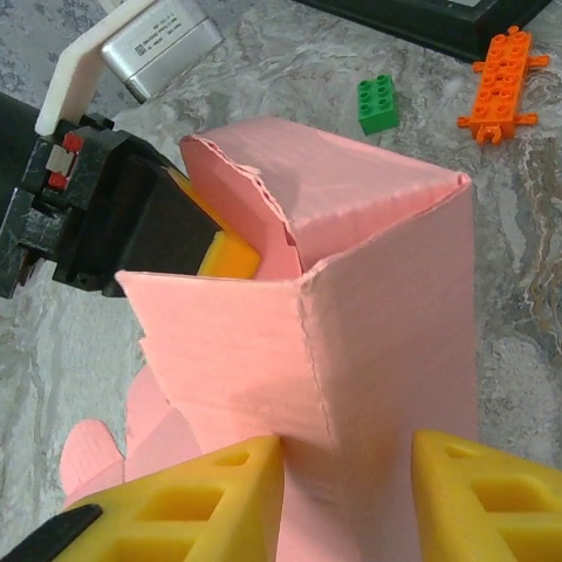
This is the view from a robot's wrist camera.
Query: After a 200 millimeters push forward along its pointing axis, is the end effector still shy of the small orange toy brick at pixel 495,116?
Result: Yes.
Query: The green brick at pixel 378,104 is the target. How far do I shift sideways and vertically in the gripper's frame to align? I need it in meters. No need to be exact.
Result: The in-plane displacement from the gripper axis to the green brick at pixel 378,104 amounts to 0.03 meters right and 0.04 meters up.
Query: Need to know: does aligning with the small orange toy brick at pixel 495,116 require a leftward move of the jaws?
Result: No.
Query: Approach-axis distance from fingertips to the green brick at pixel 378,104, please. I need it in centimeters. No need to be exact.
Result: Approx. 35 centimeters.
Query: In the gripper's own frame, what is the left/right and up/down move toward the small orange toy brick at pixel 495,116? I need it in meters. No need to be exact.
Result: It's 0.11 meters right and 0.04 meters up in the gripper's frame.
